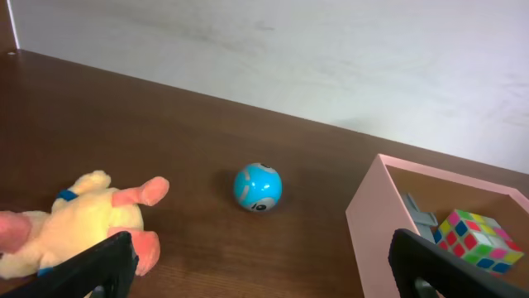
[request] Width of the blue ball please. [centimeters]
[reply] 5.7 centimetres
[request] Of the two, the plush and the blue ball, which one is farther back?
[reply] the blue ball
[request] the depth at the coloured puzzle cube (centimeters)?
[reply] 31.9 centimetres
